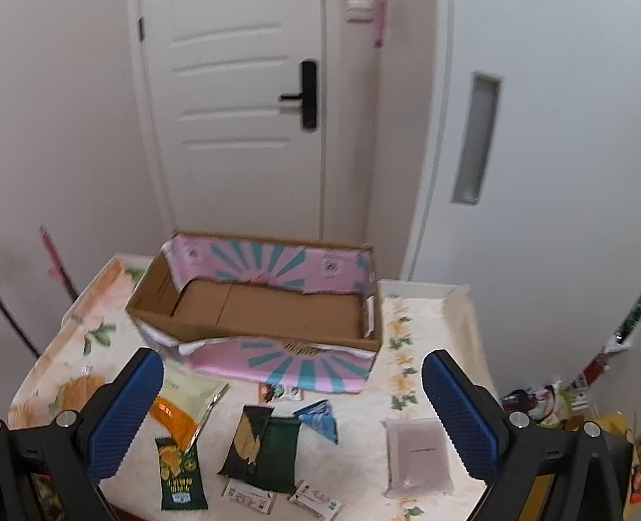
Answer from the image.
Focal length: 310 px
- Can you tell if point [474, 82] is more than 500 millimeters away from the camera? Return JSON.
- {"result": false}
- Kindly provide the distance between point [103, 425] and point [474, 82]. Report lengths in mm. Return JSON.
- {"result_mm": 457}
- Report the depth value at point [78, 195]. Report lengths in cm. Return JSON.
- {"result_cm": 81.3}
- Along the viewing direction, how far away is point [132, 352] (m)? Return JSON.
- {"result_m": 0.385}
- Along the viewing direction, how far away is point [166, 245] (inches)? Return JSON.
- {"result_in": 16.6}
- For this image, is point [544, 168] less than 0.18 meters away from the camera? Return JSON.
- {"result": false}
